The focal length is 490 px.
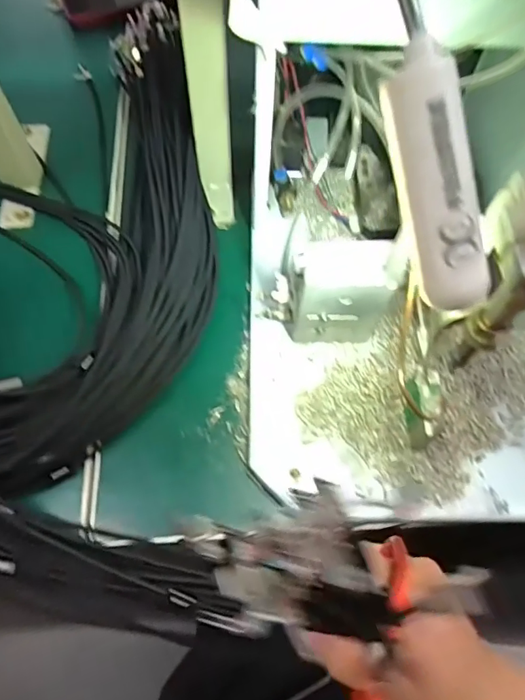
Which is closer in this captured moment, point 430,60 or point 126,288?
point 430,60

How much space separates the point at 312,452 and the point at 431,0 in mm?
291

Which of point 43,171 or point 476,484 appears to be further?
point 43,171

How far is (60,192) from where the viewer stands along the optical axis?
1.529ft

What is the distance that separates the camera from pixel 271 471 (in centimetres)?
34.8

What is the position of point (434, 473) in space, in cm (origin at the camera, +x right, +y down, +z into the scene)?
(12.2, 8.7, 34.8)

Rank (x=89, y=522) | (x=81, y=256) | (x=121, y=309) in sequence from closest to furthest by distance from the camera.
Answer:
(x=89, y=522)
(x=121, y=309)
(x=81, y=256)

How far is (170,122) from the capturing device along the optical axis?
449mm

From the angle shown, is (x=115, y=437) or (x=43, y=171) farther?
(x=43, y=171)

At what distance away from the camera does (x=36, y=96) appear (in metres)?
0.523

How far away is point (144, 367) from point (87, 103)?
1.081ft

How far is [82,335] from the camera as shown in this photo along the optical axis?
37.6 centimetres

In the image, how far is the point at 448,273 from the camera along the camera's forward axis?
0.171 meters

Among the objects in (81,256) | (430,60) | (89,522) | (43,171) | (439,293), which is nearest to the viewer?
(430,60)

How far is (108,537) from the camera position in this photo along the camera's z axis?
33.8 centimetres

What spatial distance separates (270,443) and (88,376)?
13.7 centimetres

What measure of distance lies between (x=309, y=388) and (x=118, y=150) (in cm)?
31.1

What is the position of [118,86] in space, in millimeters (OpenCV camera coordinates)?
(-152, -278, 523)

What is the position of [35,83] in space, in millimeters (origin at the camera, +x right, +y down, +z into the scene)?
(-245, -287, 533)

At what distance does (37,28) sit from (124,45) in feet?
0.470

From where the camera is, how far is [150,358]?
0.368 m

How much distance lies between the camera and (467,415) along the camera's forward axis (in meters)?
0.364

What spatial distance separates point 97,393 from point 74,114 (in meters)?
0.336
